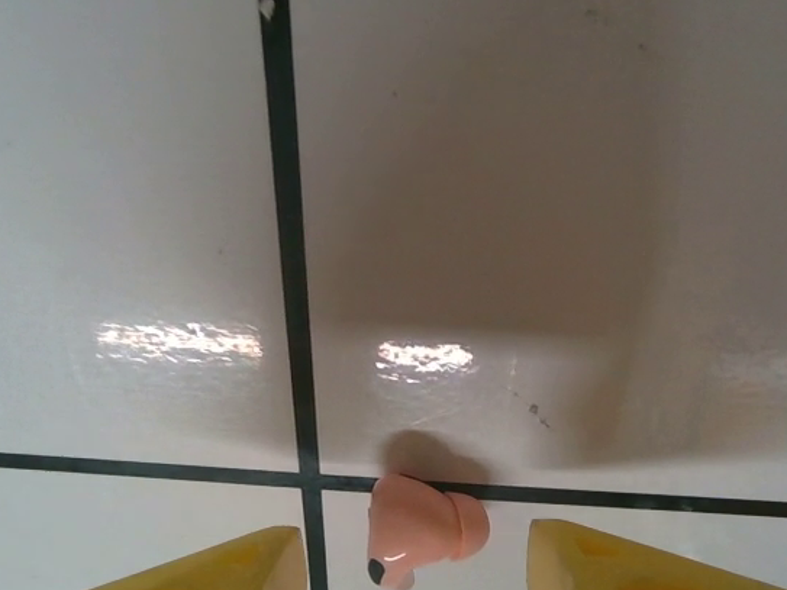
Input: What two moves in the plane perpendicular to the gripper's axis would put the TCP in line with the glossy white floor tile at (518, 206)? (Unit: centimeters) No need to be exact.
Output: 1 centimeter right and 5 centimeters up
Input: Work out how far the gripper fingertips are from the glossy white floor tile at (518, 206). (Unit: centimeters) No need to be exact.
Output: approx. 6 centimeters
